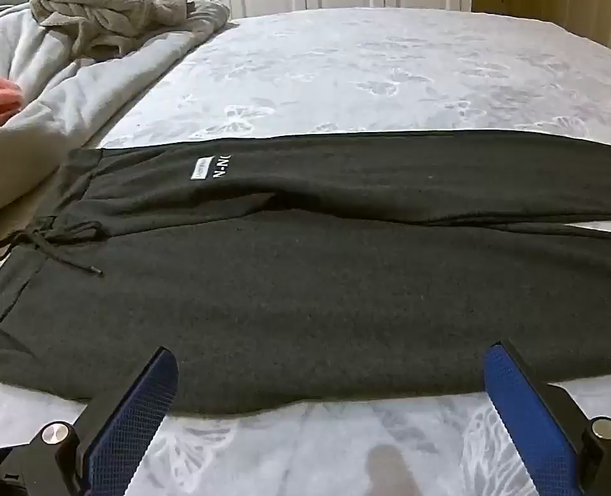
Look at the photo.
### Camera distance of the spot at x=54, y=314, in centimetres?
It's 25.3 cm away.

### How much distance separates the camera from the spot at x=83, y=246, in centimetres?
I'd estimate 31.7 cm.

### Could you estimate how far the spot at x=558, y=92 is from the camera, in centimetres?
51.4 cm or so.

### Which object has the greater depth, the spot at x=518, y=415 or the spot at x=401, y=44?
The farther one is the spot at x=401, y=44.

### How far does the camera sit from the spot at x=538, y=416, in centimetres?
Around 7.3 cm.

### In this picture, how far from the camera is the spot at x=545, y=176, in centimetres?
Maybe 33.1 cm.

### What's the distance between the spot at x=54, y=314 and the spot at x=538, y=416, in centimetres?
approx 30.5 cm

